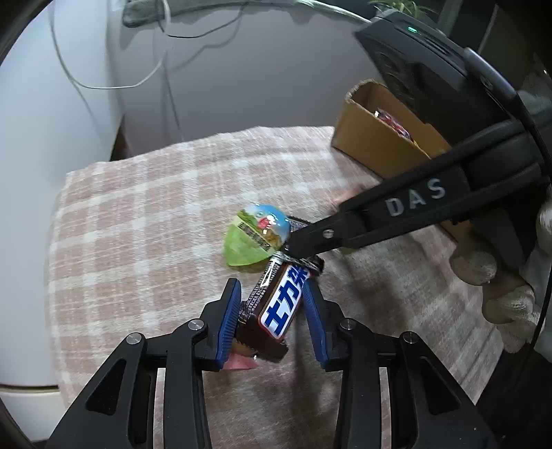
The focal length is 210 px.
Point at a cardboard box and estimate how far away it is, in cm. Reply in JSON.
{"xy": [361, 134], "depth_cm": 19.3}
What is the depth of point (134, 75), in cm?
34.6
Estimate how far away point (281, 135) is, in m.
0.226
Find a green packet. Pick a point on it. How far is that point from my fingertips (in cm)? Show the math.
Where the fingertips would meet: pixel (271, 284), depth ≈ 13.1 cm
Green packet: pixel (257, 231), depth ≈ 14.3 cm
Forward = object depth − fingertip depth = 14.3 − 13.1 = 1.2 cm
Right of the fingertips ≈ -0.9 cm
Down from the fingertips ≈ -3.3 cm
Straight-line distance = √(forward² + right² + down²) = √(1.2² + (-0.9)² + (-3.3)²) = 3.6 cm
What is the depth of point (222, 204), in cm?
16.7
